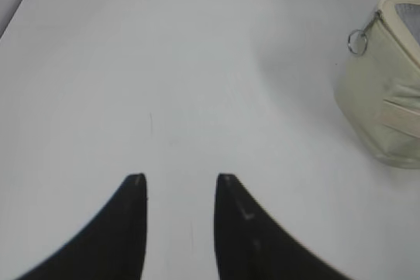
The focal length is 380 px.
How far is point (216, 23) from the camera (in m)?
0.579
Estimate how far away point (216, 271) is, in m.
0.319
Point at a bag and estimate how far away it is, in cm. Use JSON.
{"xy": [381, 84], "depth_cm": 38.8}
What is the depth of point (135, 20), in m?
0.580
